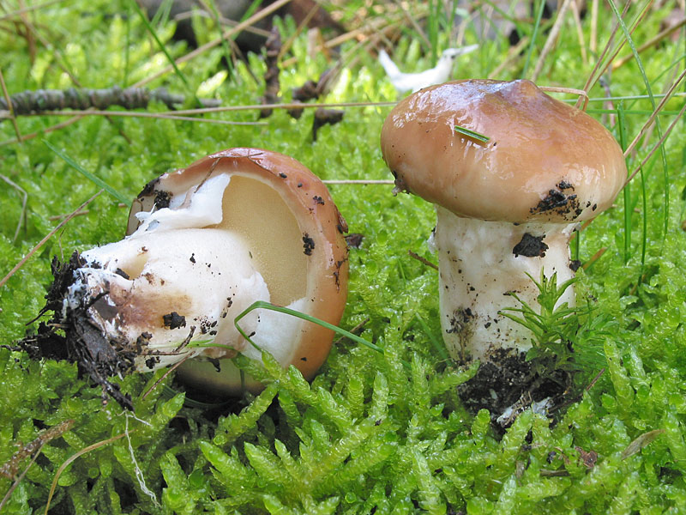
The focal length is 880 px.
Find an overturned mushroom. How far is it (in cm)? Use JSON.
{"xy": [213, 272], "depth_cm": 24.2}
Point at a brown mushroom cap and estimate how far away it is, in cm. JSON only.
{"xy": [513, 157], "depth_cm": 21.2}
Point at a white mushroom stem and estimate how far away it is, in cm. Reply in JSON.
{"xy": [181, 287], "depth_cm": 23.4}
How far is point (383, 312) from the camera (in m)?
0.270
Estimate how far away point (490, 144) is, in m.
0.213
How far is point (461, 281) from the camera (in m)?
0.247
